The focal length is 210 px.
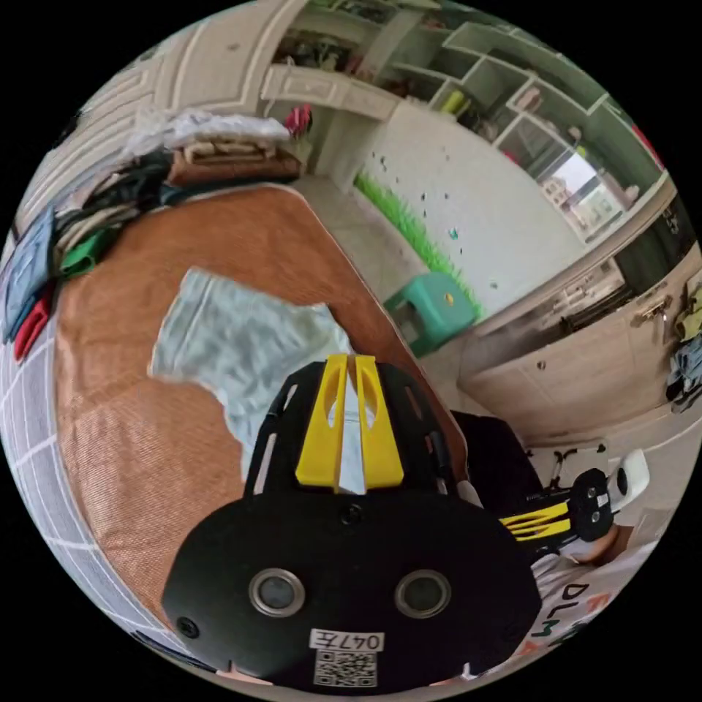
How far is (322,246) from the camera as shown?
1.858 feet

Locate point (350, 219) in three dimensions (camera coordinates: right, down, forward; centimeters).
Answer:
(-2.6, -139.8, 182.4)

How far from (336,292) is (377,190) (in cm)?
195.3

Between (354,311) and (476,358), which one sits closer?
(354,311)

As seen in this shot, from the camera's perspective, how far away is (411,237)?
1.672m

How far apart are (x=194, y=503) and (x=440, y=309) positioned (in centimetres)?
127.0

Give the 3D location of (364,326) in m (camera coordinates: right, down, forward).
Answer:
(0.028, -0.075, 0.502)

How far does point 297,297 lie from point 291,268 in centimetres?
9.9

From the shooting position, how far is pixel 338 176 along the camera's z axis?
191.8cm

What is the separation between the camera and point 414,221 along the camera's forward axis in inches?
61.51

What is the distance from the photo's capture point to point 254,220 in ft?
1.699

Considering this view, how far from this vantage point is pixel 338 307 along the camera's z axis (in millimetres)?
497

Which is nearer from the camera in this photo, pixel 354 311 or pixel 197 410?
pixel 197 410

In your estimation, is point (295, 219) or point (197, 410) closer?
point (197, 410)

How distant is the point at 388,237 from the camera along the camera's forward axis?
1.850m

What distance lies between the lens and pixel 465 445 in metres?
0.457

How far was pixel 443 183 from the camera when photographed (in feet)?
3.866

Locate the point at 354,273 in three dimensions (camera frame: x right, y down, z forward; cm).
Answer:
(0.3, -23.7, 55.8)

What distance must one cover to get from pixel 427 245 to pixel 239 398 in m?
1.839

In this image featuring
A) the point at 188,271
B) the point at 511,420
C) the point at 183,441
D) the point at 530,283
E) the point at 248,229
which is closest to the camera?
the point at 183,441

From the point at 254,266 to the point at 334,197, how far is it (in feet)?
7.001

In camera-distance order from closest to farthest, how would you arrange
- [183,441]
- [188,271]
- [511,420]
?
[183,441] < [188,271] < [511,420]

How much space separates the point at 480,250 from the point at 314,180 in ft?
6.836
